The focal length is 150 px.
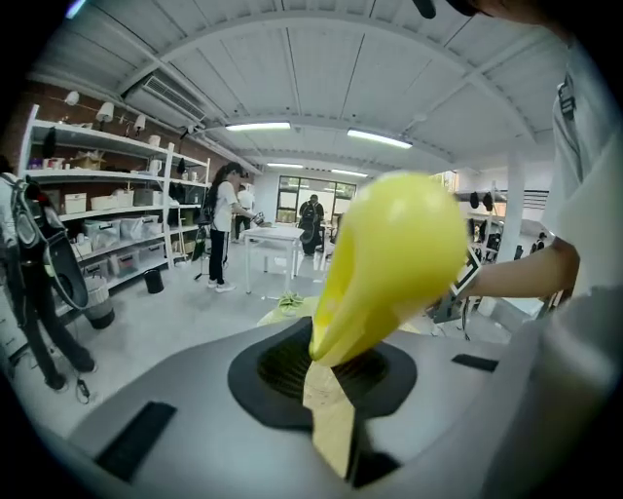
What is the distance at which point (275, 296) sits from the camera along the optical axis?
1739mm

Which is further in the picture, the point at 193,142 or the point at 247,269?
the point at 193,142

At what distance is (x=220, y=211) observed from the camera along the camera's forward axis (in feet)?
4.46

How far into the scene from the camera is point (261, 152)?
387.3 cm

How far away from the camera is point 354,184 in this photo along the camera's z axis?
407.2cm

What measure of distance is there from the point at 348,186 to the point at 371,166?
3.243ft

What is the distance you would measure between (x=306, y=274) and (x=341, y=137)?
9.995 ft

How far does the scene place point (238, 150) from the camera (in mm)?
3777

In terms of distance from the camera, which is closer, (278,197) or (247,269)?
(247,269)

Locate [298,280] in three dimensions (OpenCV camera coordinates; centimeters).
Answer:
(-23.5, 54.5, 227.0)

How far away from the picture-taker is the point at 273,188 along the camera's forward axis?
4.14 meters

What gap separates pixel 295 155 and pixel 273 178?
0.96 meters

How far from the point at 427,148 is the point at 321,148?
260.2 cm

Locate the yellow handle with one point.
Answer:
(390, 257)

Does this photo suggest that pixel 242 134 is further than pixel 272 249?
Yes

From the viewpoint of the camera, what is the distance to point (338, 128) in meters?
2.21

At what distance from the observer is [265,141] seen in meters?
3.30

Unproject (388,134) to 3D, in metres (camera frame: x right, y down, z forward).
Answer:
(1.432, -2.099, 2.211)
